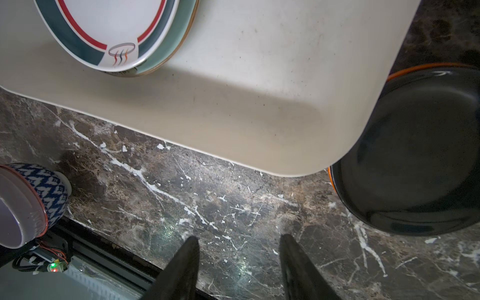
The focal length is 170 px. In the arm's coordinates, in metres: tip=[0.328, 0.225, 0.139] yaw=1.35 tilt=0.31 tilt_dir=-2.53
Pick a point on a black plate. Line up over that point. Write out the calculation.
Black plate: pixel (405, 177)
Spot straight below the gripper: (261, 165)
Gap right in the image ≈ 0.154 m
Gap up in the image ≈ 0.000 m
Image right, in the arm's axes = (cos(yaw), sin(yaw)) = (cos(1.35), sin(1.35)) = (0.219, 0.976)
Image up, in the arm's axes = (-sin(yaw), cos(yaw)) = (-0.976, 0.219)
Move = gap right * image right + gap up * image up = 0.154 * (0.219, 0.976) + 0.000 * (-0.976, 0.219) = (0.034, 0.150) m
New position = tip + move = (0.328, 0.225) + (0.034, 0.150) = (0.362, 0.375) m
Length of the move = sqrt(0.034^2 + 0.150^2) = 0.154 m
Lined up before moving (within 0.02 m)? 0.154 >= 0.02, so no
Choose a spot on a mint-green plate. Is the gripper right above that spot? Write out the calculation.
Mint-green plate: pixel (184, 18)
Spot straight below the gripper: (261, 165)
Gap right in the image ≈ -0.077 m
Gap up in the image ≈ 0.147 m
Image right, in the arm's axes = (cos(yaw), sin(yaw)) = (cos(1.35), sin(1.35)) = (0.219, 0.976)
Image up, in the arm's axes = (-sin(yaw), cos(yaw)) = (-0.976, 0.219)
Move = gap right * image right + gap up * image up = -0.077 * (0.219, 0.976) + 0.147 * (-0.976, 0.219) = (-0.160, -0.043) m
New position = tip + move = (0.328, 0.225) + (-0.160, -0.043) = (0.168, 0.182) m
Length of the move = sqrt((-0.160)^2 + (-0.043)^2) = 0.166 m
Lined up (within 0.02 m)? 0.166 >= 0.02, so no
